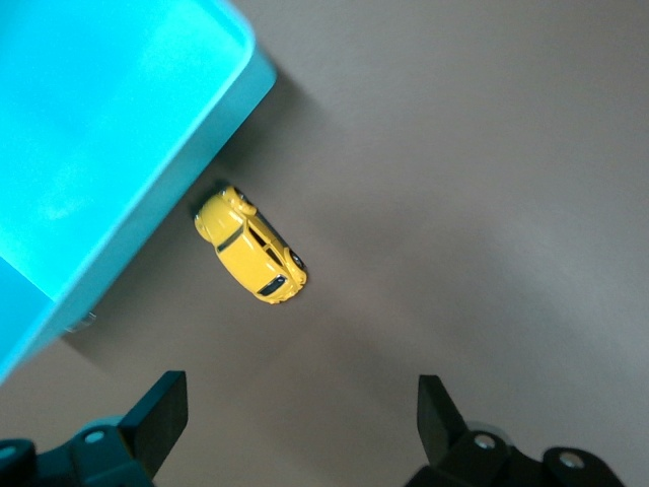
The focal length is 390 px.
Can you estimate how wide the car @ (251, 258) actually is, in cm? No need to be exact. 5 cm
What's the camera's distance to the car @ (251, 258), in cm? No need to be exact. 31 cm
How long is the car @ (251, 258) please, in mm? 106 mm
